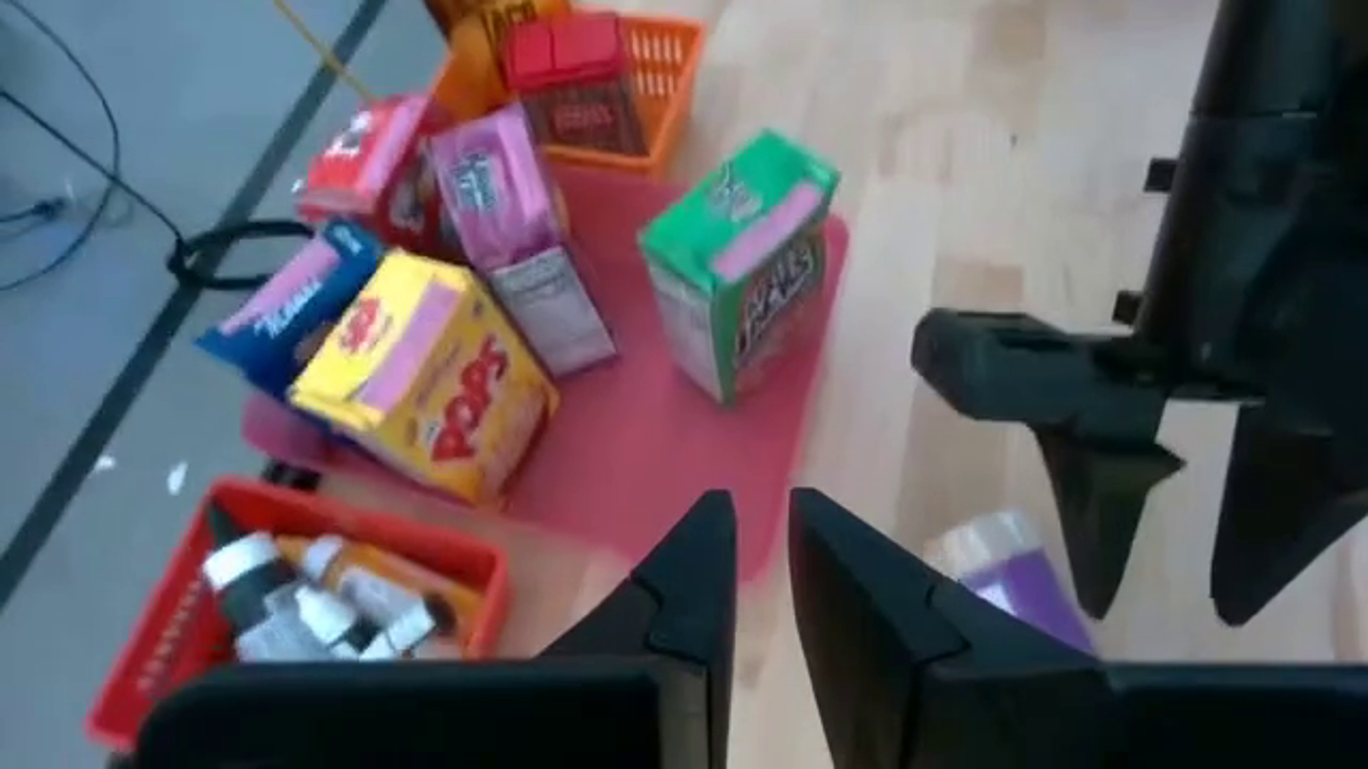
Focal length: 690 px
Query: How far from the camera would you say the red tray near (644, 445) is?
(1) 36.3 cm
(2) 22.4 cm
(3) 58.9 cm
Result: 1
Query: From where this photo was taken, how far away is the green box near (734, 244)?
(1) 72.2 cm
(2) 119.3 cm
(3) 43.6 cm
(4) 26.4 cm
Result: 4
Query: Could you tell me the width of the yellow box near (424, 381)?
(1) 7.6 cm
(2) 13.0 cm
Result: 1
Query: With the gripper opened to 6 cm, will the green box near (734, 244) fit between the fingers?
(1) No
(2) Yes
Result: 1
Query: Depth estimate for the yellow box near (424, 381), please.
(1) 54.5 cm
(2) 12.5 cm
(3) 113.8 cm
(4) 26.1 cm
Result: 4
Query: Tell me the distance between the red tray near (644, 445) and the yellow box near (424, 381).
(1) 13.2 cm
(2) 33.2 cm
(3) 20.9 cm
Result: 1
